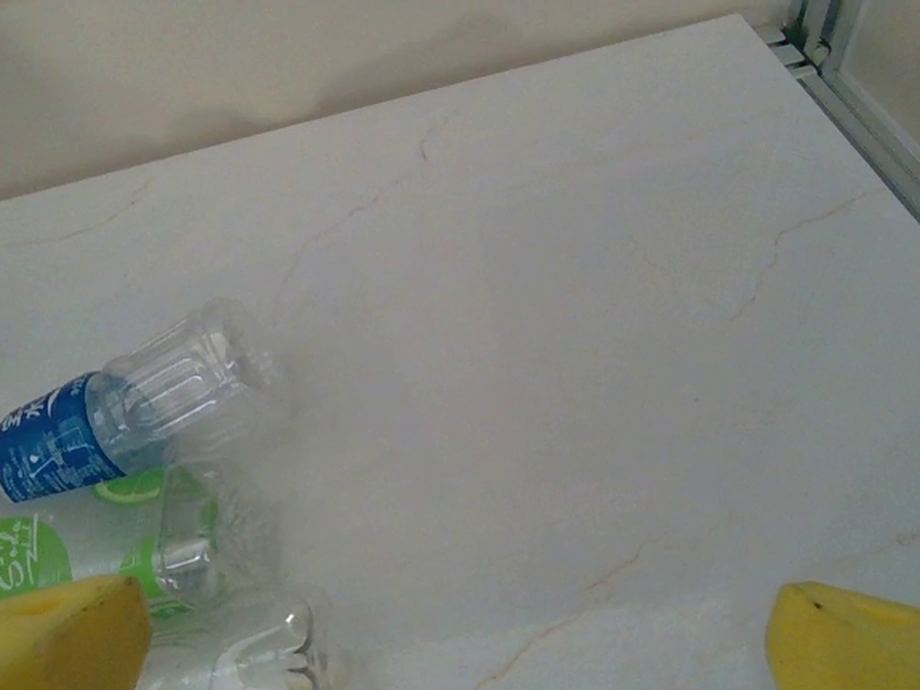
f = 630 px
Operator: which way to nudge the arm for the blue-labelled bottle at pixel (165,404), left or right
Robot: left
Operator: How far forward until the jaws are level with the blue-labelled bottle at pixel (165,404)? No need to be exact.
Robot: ~6 inches
